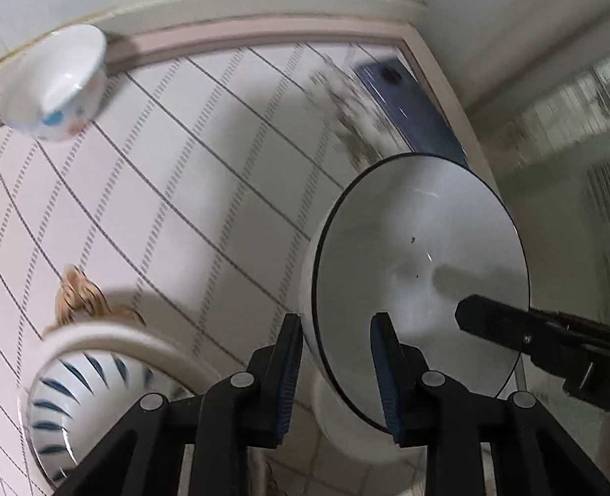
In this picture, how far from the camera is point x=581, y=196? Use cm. 29.9 cm
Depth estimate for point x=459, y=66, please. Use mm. 348 mm
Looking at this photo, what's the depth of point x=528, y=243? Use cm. 41.9 cm
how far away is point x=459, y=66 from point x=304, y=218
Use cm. 34.4 cm
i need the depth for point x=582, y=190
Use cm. 29.6 cm
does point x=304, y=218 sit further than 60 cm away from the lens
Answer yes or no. no
